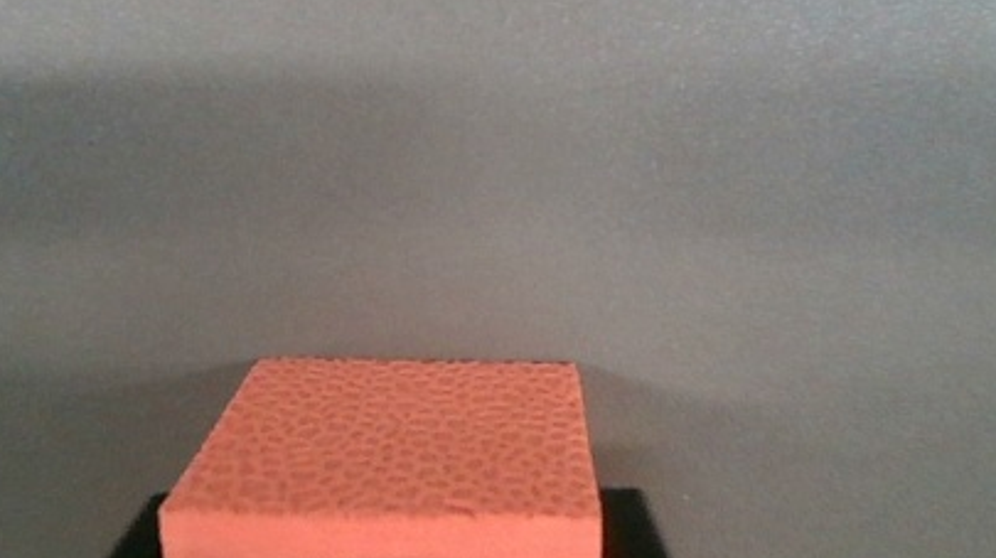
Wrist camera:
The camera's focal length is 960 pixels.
> Is the gap between the fingertips and the block smaller than 1 inch? Answer yes or no.
no
